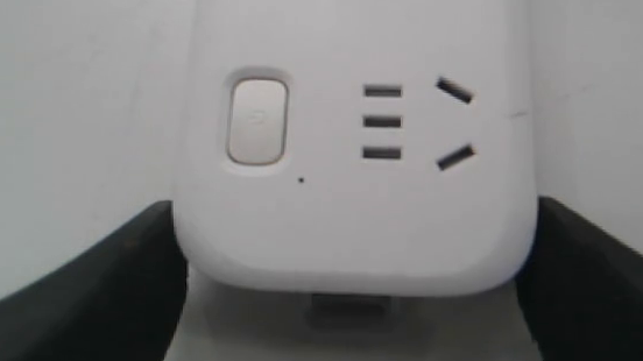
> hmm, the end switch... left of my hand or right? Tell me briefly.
Confirmed: left.
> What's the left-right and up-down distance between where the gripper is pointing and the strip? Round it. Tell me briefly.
Move the gripper 0 centimeters to the left and 5 centimeters up.
